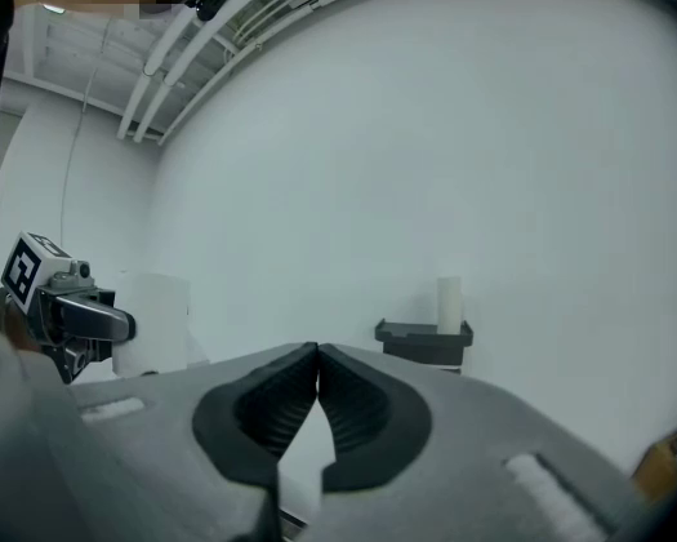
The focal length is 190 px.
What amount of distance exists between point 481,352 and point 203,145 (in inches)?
60.47

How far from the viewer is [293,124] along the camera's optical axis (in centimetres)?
56.2

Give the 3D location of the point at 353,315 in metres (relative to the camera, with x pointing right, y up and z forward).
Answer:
(0.037, -0.105, 0.461)

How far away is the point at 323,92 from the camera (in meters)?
0.51

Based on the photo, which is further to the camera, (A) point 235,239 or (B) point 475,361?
(A) point 235,239

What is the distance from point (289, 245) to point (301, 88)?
2.078 ft

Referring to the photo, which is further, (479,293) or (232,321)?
(232,321)

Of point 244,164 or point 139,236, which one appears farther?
point 139,236

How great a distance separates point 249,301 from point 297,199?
0.37 metres

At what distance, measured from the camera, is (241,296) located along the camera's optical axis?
631 millimetres

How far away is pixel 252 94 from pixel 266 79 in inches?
4.30

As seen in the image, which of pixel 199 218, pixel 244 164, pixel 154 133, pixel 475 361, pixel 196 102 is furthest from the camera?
pixel 154 133

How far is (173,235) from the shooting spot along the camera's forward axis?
0.94m

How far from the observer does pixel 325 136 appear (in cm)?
50.5

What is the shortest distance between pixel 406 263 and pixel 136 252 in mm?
2106

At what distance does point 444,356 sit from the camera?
0.37 m

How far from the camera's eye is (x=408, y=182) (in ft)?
1.34

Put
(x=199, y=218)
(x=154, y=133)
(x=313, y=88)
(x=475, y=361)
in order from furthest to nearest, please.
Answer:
1. (x=154, y=133)
2. (x=199, y=218)
3. (x=313, y=88)
4. (x=475, y=361)

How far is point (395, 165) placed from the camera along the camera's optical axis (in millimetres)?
420

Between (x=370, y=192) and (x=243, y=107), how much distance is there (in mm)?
891

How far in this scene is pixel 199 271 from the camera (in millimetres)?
773

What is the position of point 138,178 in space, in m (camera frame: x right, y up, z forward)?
(-1.941, 0.865, 1.181)

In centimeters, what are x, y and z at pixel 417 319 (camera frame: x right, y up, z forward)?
(16.5, -10.2, 40.0)
